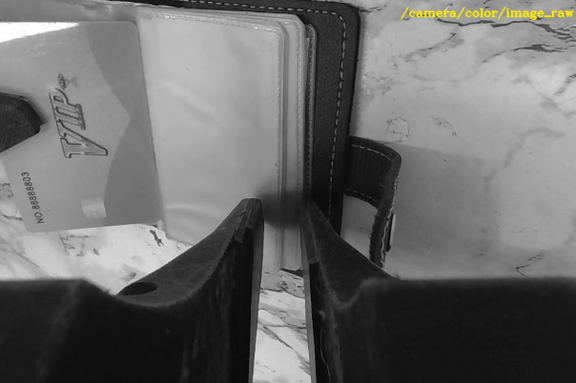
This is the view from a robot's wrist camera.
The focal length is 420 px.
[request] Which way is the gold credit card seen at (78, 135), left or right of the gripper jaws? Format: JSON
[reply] {"estimate": "left"}
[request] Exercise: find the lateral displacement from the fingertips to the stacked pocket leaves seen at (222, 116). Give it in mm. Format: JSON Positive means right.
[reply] {"right_mm": -19}
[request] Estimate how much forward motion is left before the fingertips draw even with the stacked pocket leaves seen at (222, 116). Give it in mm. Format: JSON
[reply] {"estimate_mm": 18}
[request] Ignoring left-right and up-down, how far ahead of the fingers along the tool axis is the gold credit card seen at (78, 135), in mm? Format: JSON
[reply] {"estimate_mm": 23}
